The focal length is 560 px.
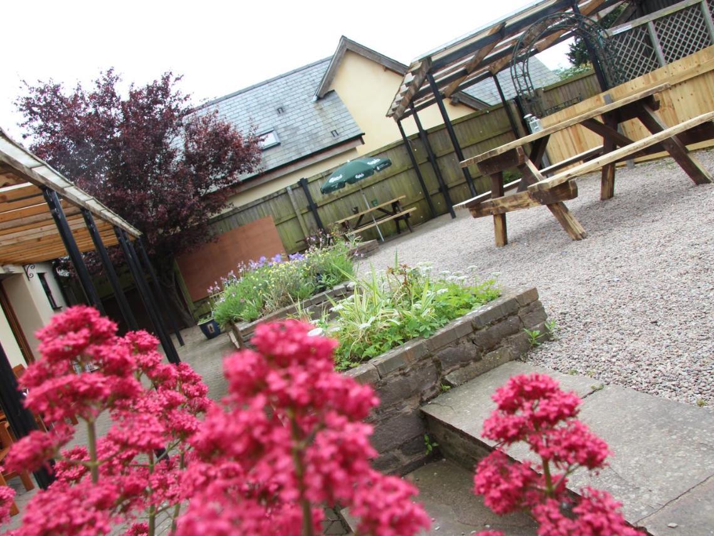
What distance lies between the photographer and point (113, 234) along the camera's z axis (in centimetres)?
987

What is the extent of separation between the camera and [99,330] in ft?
3.76

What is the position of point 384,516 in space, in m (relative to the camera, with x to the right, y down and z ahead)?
(0.03, 0.32, 0.71)

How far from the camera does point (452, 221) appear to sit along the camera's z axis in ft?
39.4

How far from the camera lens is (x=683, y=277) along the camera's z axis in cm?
358

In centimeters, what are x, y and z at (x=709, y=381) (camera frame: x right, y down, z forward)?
(149, 48, 233)

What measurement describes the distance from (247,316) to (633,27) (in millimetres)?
8901

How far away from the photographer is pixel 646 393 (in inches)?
93.4

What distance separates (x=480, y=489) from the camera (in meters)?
1.11

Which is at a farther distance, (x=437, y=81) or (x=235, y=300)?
(x=437, y=81)

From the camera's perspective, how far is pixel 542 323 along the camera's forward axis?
3.37m

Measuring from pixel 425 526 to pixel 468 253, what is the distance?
21.5 feet

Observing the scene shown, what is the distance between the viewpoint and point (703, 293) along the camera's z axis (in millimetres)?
3229

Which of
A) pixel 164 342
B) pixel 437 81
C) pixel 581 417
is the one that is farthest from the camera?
pixel 437 81

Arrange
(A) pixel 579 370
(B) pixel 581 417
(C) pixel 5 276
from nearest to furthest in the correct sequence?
(B) pixel 581 417, (A) pixel 579 370, (C) pixel 5 276

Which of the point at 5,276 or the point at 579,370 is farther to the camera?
the point at 5,276

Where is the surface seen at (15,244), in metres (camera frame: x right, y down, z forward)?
(-4.69, -0.33, 7.66)

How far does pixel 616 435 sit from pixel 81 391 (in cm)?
176

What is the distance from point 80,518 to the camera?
0.98 m

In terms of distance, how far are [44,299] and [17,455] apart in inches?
475

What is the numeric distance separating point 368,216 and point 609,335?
11.3 meters

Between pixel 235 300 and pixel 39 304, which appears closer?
pixel 235 300

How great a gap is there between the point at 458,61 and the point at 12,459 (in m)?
11.2
